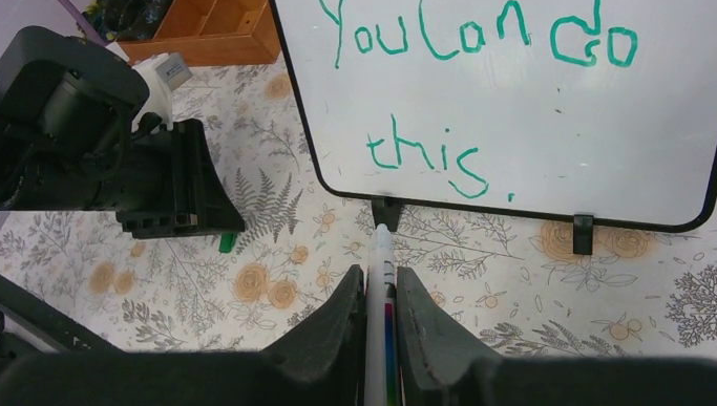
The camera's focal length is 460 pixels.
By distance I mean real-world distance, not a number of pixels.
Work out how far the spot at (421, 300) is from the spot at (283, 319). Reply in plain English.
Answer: The direct distance between the spot at (421, 300) and the spot at (283, 319) works out to 0.323 m.
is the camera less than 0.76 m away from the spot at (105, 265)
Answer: Yes.
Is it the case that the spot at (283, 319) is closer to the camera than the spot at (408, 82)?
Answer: No.
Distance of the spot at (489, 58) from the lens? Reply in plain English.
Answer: The photo places the spot at (489, 58) at a depth of 0.283 m.
